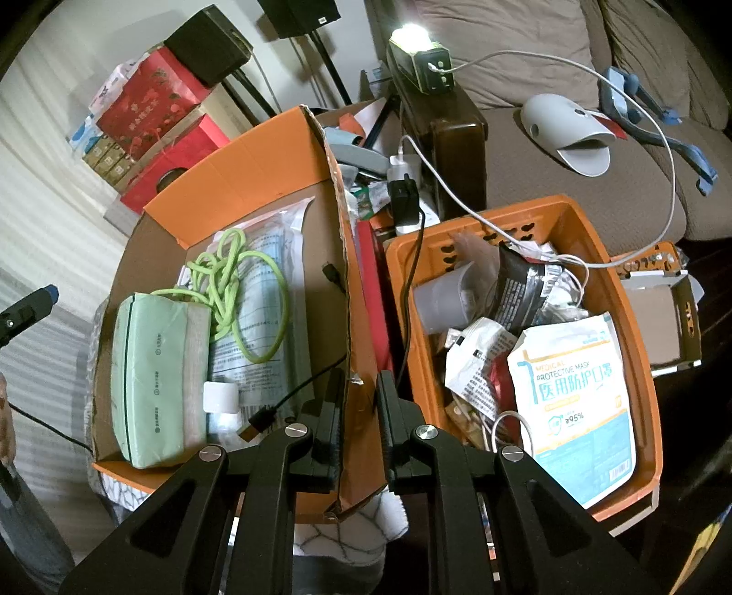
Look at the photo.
i need the depth for the point at (295, 189)
[m] Use a full sentence.

The estimated depth of the point at (295, 189) from the camera is 0.295 meters.

Along the viewing direction, how far away is the orange plastic basket near (590, 238) in m? Use a full sentence.

The camera sees the orange plastic basket near (590, 238) at a depth of 0.219 meters.

I'm trying to figure out if the point at (449, 84) or the point at (395, 164) is closer to the camera. Which? Use a full sentence.

For the point at (449, 84) versus the point at (395, 164), closer to the camera is the point at (449, 84).

depth of the point at (128, 408)
[m] Use a full sentence.

From the look of it, the point at (128, 408) is 0.134 meters from the camera.

Distance, the point at (455, 462) to the orange plastic basket near (590, 238) in m? Use a full sentence.

The point at (455, 462) and the orange plastic basket near (590, 238) sit about 0.294 meters from each other.

Check if the point at (455, 462) is closer to camera than the point at (371, 144). (yes/no)

yes

